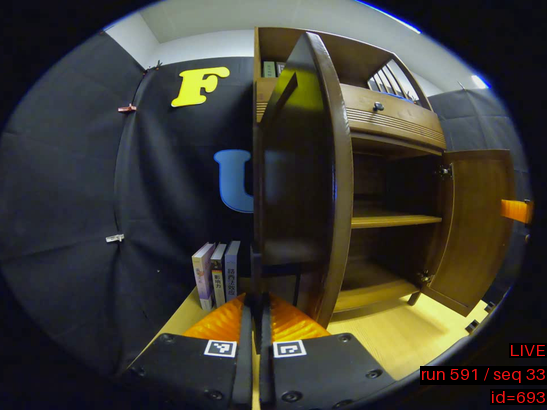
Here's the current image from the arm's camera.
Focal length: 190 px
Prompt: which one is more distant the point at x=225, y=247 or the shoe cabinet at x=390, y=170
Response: the shoe cabinet at x=390, y=170

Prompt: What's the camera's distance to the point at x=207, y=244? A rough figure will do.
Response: about 631 mm

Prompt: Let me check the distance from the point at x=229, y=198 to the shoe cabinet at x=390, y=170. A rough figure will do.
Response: about 727 mm

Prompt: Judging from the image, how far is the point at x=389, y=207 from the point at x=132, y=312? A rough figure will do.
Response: about 1397 mm

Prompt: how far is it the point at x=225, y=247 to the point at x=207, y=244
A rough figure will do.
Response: about 94 mm

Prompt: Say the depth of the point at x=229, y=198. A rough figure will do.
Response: about 759 mm

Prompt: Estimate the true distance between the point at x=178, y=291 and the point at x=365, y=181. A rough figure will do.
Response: about 1105 mm

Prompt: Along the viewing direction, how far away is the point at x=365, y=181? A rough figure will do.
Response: about 696 mm

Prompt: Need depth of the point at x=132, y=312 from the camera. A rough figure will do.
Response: about 591 mm

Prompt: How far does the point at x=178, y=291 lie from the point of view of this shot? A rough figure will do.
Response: about 775 mm

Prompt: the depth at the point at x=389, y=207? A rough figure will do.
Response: about 642 mm

